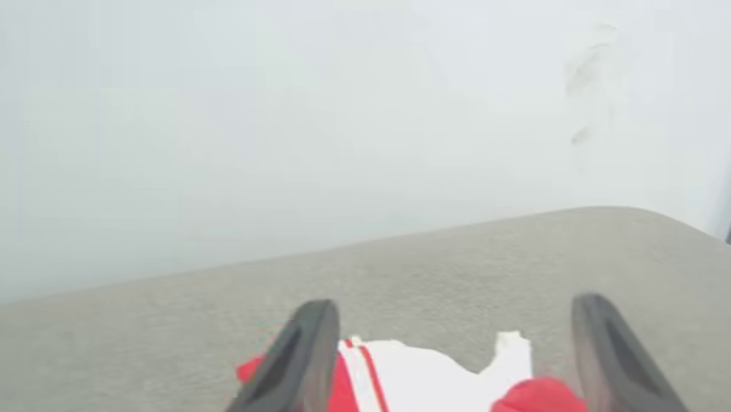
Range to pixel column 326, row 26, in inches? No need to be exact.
24 in
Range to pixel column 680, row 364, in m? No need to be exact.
0.34 m
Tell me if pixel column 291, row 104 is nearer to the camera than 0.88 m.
Yes
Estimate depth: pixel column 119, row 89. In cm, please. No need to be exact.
55 cm
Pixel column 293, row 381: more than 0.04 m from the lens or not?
Yes
